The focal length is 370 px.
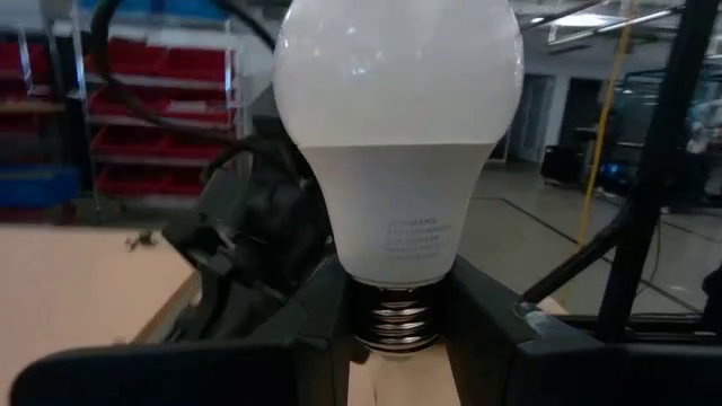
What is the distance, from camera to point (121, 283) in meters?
0.731

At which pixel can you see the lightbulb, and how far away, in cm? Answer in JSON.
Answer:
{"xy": [395, 135], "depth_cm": 7.1}

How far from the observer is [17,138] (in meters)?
3.112

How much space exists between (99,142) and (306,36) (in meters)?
3.870

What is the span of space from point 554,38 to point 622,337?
18.223 ft

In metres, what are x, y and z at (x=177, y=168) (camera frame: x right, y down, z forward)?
(-1.684, -0.341, 3.289)

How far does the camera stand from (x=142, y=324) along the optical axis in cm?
61.0

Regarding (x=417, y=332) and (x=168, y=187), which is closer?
(x=417, y=332)

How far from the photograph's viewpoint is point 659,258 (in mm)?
3005

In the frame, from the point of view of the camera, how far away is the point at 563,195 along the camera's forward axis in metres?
5.116

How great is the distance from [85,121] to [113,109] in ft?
0.884

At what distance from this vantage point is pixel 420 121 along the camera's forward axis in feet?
0.230

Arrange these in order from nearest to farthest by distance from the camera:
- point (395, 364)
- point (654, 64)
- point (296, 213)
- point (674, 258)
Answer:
1. point (296, 213)
2. point (395, 364)
3. point (674, 258)
4. point (654, 64)

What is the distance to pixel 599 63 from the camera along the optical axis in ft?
16.174

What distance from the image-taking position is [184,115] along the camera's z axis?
10.275 feet

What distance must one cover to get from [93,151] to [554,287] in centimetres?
373.1

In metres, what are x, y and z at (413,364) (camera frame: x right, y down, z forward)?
(0.076, 0.243, 0.559)

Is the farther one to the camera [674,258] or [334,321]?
[674,258]
